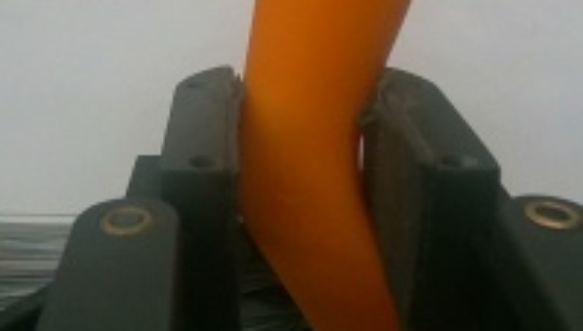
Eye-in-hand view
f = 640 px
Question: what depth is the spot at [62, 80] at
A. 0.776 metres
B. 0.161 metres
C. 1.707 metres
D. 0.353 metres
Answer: D. 0.353 metres

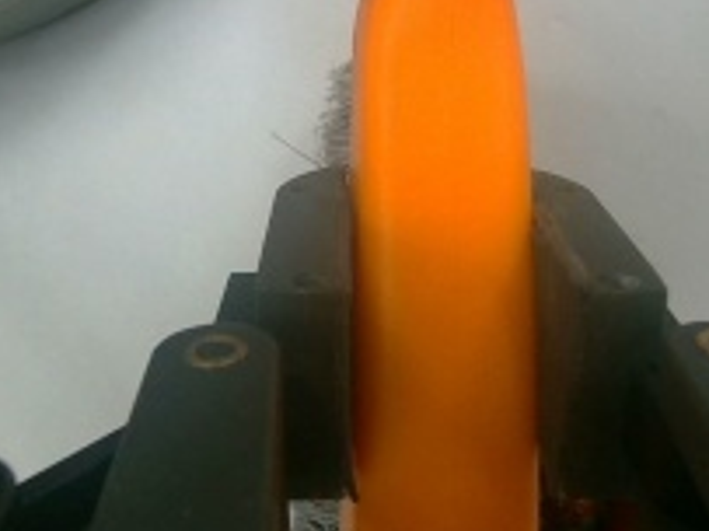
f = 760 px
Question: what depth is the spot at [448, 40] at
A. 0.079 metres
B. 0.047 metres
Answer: A. 0.079 metres

